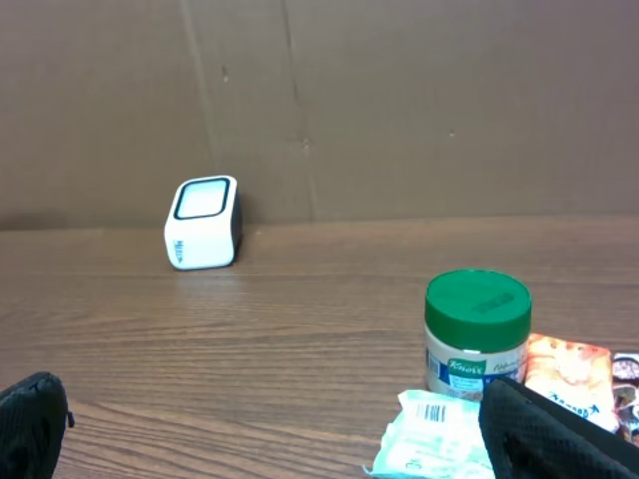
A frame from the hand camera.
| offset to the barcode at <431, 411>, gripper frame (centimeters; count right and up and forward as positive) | 10.3, -15.3, 14.1 |
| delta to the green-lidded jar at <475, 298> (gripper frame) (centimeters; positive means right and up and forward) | 13.1, -8.3, 17.1 |
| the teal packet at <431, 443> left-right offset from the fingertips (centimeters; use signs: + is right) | 9.5 |
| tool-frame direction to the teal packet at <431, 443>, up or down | down |
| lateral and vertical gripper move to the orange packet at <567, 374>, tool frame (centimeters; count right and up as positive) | 19.3, -13.0 |
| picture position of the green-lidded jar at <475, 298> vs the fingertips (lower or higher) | higher |
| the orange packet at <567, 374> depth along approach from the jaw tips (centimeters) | 15.1 |
